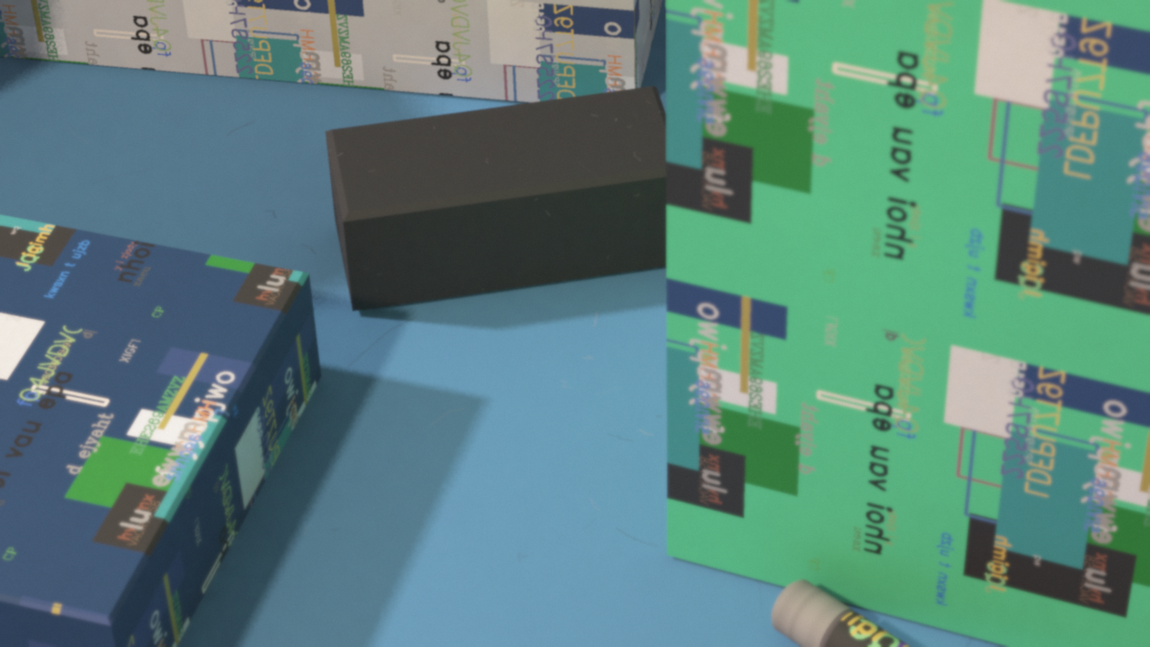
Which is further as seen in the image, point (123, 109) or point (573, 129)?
point (123, 109)

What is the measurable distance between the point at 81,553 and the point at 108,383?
4.0cm

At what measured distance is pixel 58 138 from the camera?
57.1 cm

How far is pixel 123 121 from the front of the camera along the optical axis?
57.4 centimetres

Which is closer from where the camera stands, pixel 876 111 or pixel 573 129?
pixel 876 111

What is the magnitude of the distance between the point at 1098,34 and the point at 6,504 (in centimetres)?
19.6

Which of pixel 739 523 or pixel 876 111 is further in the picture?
pixel 739 523

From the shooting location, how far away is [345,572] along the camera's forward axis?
48.0cm

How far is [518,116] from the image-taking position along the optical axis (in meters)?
0.533

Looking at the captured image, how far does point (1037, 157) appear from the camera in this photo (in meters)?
0.394

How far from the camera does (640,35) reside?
1.864ft

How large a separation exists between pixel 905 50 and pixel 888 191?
0.026 metres

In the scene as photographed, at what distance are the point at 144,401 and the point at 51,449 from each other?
0.018m

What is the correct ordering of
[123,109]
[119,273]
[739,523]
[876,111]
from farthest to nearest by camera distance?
[123,109] > [119,273] > [739,523] > [876,111]

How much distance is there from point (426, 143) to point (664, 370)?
6.3 centimetres

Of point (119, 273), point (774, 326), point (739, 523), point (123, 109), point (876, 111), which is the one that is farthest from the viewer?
point (123, 109)

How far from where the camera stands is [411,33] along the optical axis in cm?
56.8

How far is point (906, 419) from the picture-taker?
17.22 inches

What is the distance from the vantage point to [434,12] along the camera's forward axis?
563 millimetres

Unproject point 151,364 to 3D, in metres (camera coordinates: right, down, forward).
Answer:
(-0.073, 0.007, 0.480)

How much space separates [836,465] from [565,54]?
0.145 m

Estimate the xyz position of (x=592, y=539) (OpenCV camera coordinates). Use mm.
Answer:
(3, 38, 485)

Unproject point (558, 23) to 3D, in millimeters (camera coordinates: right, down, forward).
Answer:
(-3, -61, 560)
